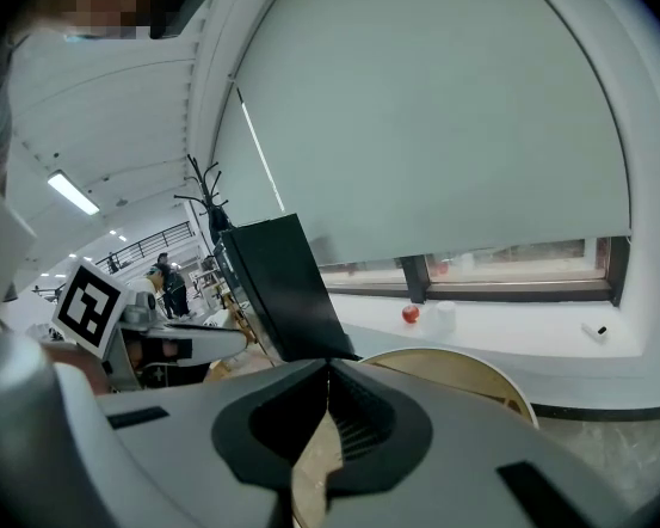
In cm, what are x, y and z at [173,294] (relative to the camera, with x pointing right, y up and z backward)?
(-349.8, -64.3, -327.9)

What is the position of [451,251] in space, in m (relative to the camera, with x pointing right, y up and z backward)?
(0.470, 0.052, -0.620)

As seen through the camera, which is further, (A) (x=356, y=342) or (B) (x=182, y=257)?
(B) (x=182, y=257)

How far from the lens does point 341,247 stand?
3.485 feet

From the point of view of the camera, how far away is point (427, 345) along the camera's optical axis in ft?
2.010

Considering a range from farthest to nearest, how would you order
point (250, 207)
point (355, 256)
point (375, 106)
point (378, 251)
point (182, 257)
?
point (182, 257), point (250, 207), point (355, 256), point (378, 251), point (375, 106)

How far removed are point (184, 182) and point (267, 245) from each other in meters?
3.613

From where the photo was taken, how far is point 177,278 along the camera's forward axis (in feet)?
11.283

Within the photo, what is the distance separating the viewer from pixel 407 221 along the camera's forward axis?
0.710 meters

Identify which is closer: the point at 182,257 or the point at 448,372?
the point at 448,372

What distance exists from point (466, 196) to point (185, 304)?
5.005 metres

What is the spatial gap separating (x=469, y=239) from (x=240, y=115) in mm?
1919

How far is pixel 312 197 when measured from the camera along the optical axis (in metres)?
1.067

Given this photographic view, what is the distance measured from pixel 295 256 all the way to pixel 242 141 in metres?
1.342

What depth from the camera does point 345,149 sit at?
0.772m

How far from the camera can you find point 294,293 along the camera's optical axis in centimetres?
86.2

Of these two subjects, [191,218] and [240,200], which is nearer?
[240,200]

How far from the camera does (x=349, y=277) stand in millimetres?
1559

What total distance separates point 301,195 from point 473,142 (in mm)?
951

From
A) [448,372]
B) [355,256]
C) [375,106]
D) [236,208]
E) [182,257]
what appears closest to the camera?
[448,372]

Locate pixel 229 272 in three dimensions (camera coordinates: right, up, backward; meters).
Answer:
(-0.486, -0.040, -0.813)

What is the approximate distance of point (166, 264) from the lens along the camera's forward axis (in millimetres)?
3320

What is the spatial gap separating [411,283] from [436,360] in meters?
0.433
